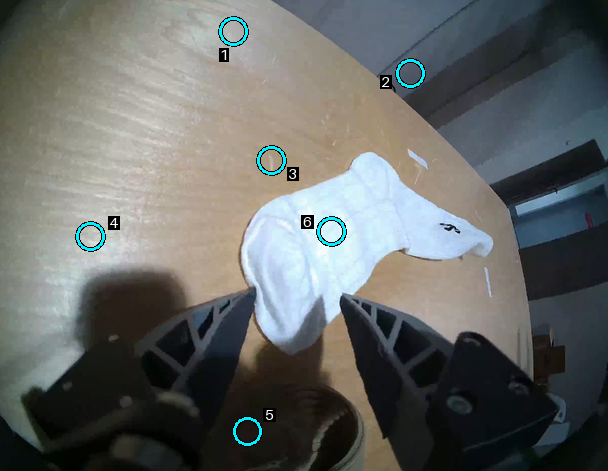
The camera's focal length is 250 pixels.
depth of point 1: 16.2 centimeters
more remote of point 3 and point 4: point 3
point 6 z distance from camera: 15.8 centimeters
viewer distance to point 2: 164.2 centimeters
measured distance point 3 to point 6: 5.9 centimeters
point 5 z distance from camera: 9.8 centimeters
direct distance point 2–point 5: 216.3 centimeters
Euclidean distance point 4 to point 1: 17.6 centimeters
